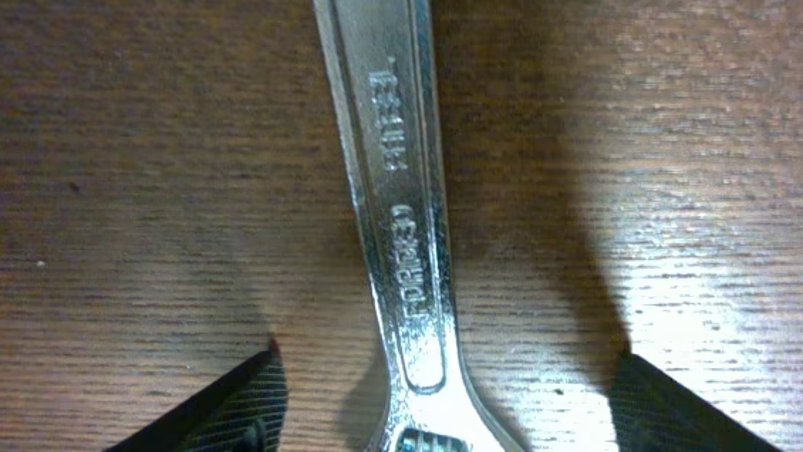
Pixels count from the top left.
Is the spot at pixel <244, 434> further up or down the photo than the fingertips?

down

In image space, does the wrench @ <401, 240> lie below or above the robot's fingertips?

above

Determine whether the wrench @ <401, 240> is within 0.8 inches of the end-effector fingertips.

no

